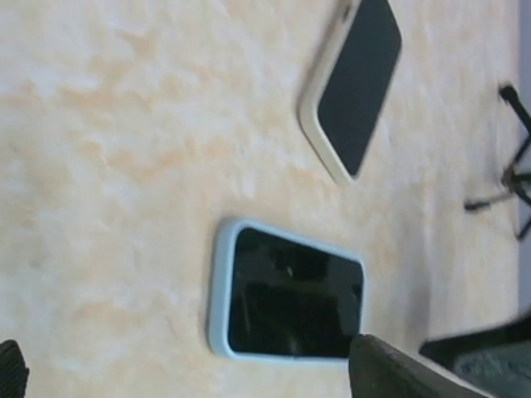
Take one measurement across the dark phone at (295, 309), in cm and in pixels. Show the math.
Real size ≈ 6.7 cm
Endpoints: (291, 355), (301, 244)
Size in pixels = √((301 - 291)² + (355 - 244)²) = 111 px
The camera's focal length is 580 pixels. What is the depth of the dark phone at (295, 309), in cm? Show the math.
Distance from the camera = focal length × real size / size in pixels = 580 × 6.7 / 111 = 35.0 cm
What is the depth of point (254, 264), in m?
0.317
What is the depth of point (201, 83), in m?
0.300
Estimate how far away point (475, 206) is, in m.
0.597
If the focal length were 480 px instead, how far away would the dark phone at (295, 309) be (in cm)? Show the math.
Distance from the camera = focal length × real size / size in pixels = 480 × 6.7 / 111 = 29.0 cm
